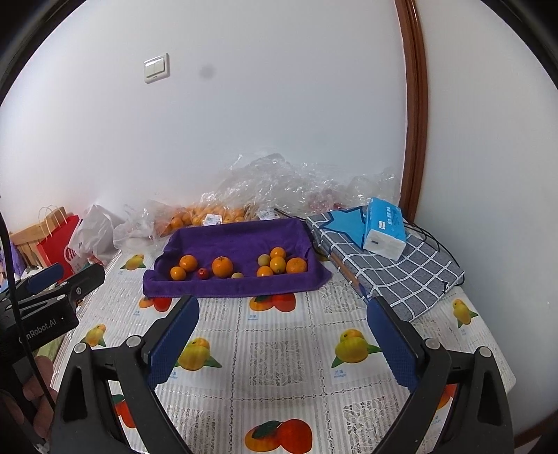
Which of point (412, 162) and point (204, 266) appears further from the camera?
point (412, 162)

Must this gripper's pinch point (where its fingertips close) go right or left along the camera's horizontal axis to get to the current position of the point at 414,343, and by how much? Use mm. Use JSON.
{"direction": "right", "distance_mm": 52}

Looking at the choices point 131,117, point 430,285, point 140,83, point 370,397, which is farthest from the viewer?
point 131,117

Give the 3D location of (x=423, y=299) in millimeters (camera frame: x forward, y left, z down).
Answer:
(317, -254, 113)

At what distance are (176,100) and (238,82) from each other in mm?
197

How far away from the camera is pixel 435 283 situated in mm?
339

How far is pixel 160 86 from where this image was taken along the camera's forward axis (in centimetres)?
45.5

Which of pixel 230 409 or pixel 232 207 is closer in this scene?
pixel 230 409

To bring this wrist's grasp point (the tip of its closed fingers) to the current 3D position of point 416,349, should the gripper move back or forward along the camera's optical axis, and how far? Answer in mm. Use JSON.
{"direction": "back", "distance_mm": 65}

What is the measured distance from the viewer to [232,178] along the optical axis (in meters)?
0.628

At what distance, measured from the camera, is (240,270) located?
0.444 m

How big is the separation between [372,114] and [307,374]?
690mm

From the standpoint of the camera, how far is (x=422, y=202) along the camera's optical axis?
618 millimetres

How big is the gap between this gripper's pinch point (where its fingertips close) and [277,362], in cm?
20.6

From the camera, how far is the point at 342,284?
15.70 inches

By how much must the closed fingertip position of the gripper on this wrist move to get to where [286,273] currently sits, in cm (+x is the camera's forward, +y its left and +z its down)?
(25.3, -0.5, 2.9)

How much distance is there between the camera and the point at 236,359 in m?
0.279

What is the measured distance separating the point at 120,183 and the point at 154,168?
177 millimetres

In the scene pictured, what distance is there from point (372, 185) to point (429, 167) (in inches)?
8.40

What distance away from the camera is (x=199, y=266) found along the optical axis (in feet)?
1.495

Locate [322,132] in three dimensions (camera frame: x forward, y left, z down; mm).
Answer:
(583, -119, -315)

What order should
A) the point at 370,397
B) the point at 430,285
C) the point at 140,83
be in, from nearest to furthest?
the point at 370,397, the point at 430,285, the point at 140,83

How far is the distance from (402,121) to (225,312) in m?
0.748

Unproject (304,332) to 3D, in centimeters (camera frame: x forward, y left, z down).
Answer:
(31.8, -3.4, 15.2)

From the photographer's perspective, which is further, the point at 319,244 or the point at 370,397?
the point at 319,244

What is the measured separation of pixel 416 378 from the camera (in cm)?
5.5

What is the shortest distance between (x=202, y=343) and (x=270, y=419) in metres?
0.165
